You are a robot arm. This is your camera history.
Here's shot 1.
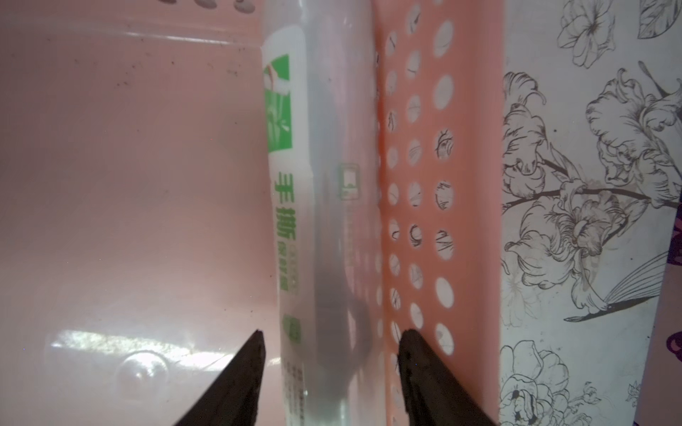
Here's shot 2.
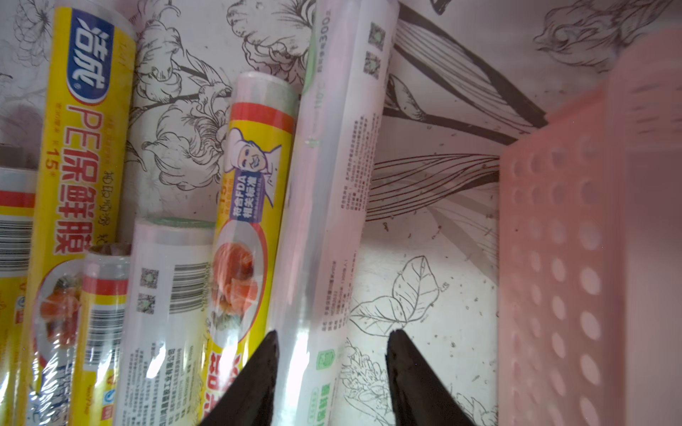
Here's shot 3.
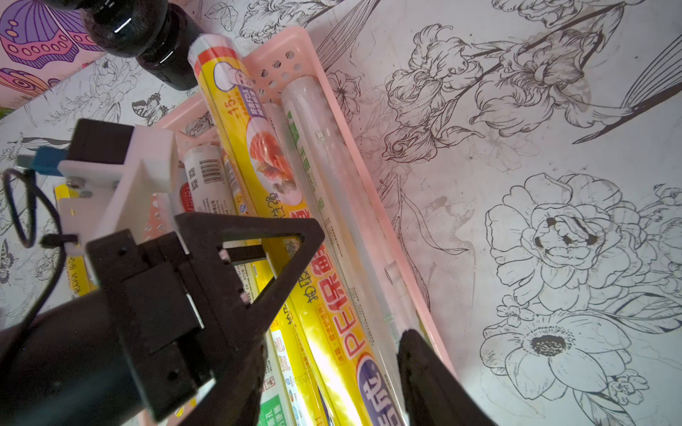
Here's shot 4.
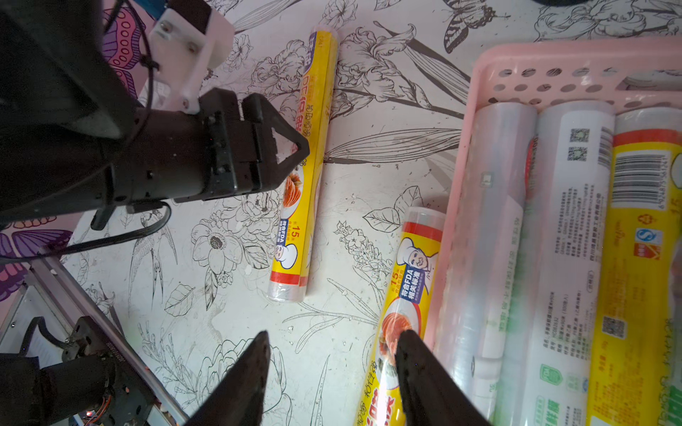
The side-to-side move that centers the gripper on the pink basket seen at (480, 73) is 4.1in to the right.
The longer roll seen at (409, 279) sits 5.0in from the gripper's fingertips.
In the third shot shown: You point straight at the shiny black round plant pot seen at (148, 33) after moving 8.4in to the left and 5.2in up.
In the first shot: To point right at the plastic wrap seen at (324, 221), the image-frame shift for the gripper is up.
